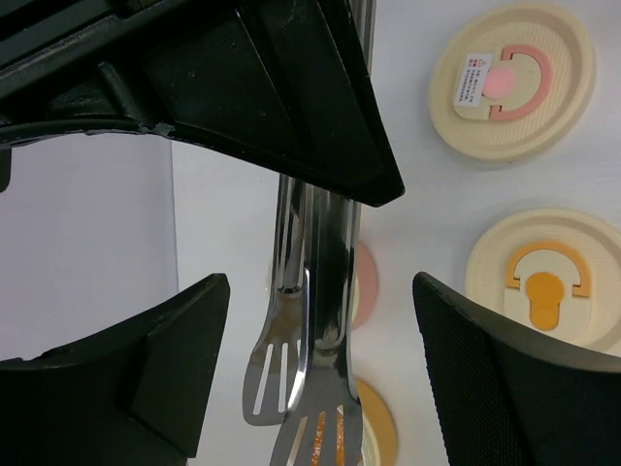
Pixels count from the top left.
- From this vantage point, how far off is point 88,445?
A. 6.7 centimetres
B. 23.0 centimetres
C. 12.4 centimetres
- A
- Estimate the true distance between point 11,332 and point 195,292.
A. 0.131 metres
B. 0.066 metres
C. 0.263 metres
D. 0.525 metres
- D
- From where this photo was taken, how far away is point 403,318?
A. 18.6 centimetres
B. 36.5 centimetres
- B
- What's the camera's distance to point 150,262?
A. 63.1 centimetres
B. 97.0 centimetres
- A
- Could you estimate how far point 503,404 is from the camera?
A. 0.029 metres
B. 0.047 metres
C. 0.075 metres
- C
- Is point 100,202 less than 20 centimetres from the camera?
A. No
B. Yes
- A
